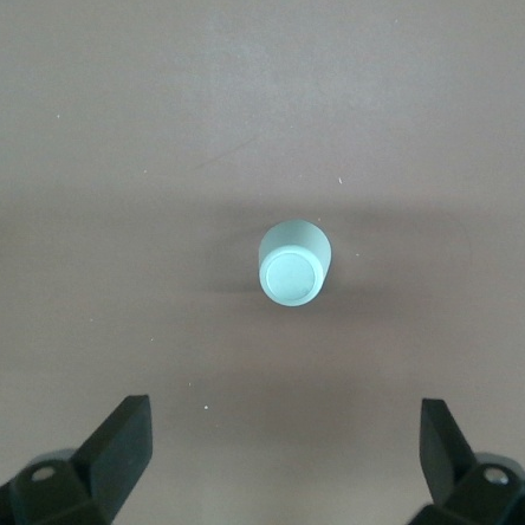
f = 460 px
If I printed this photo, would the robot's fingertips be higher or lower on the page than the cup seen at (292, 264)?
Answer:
lower
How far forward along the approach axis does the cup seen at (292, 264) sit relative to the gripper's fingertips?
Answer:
237 millimetres
